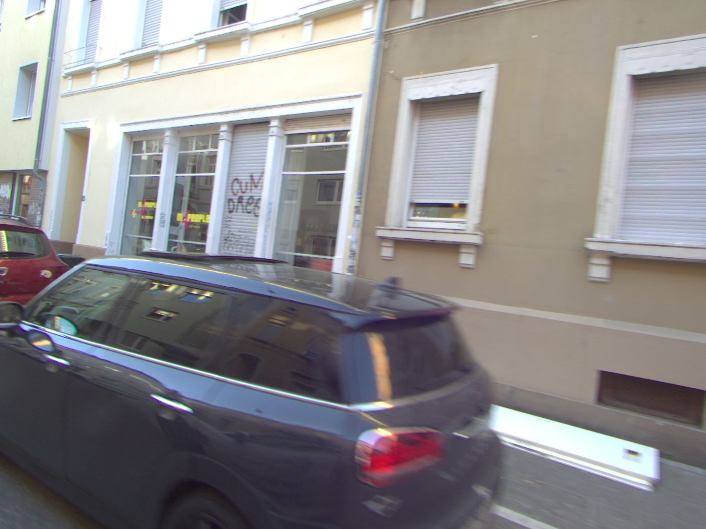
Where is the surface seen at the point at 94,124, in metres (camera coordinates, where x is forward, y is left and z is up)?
(10.63, 5.92, 3.08)

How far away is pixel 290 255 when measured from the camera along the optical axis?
7.49 meters

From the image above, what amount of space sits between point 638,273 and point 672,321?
52cm

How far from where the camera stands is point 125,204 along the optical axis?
10.1 meters

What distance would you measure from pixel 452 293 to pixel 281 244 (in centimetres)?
342

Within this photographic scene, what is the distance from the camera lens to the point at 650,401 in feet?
14.0

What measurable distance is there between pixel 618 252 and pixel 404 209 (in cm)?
266

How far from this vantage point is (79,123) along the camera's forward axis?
11030 mm

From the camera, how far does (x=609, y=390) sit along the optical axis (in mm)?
4446

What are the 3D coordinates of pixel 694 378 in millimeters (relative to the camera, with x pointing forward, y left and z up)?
(3965, -3143, -1003)

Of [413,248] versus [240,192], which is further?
[240,192]

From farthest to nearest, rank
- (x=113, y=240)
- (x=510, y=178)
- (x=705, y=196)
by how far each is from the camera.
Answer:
1. (x=113, y=240)
2. (x=510, y=178)
3. (x=705, y=196)

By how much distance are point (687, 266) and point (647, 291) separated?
405 mm

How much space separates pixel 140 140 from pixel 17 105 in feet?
18.6

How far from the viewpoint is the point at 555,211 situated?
15.9ft

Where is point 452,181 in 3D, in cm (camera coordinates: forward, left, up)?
(577, -129, 103)

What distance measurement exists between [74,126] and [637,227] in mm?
12016

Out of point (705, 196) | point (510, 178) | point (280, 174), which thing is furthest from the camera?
point (280, 174)

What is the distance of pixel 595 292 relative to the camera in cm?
457

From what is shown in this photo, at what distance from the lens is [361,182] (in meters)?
6.19

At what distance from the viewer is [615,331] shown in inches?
171

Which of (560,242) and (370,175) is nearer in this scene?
(560,242)

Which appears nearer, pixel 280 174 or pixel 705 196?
pixel 705 196
